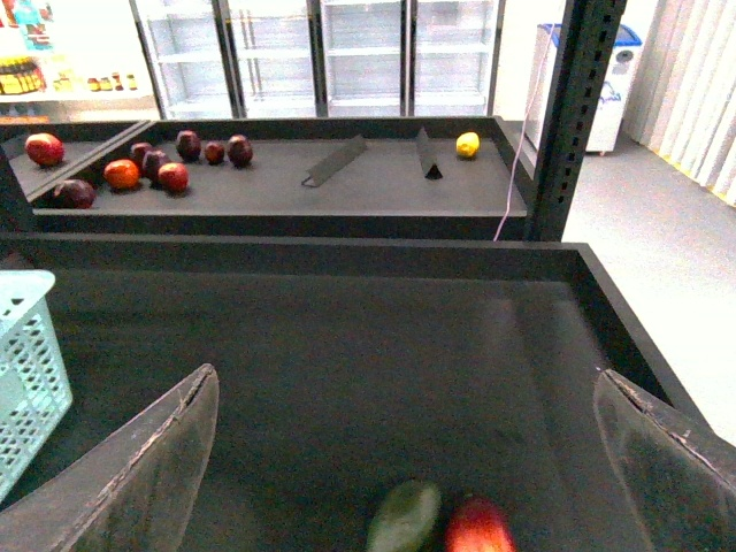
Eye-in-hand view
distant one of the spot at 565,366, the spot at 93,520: the spot at 565,366
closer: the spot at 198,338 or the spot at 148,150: the spot at 198,338
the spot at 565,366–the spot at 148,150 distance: 123.0 centimeters
